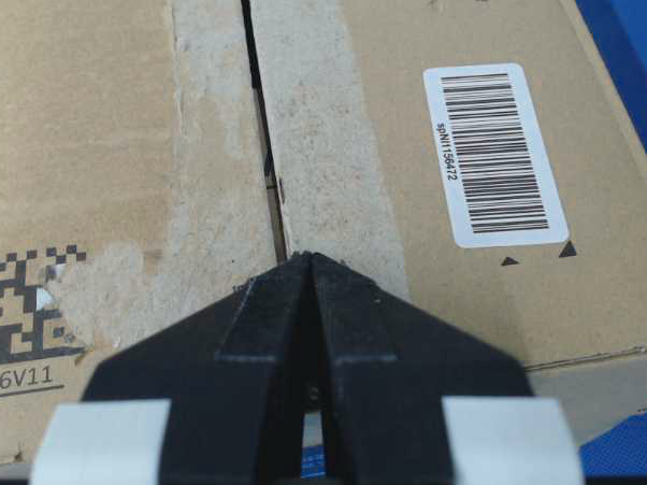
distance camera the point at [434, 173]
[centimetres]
17.6 cm

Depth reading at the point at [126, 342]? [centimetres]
15.9 cm

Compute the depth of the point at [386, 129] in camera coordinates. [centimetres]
18.3 cm

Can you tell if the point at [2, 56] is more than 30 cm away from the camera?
no

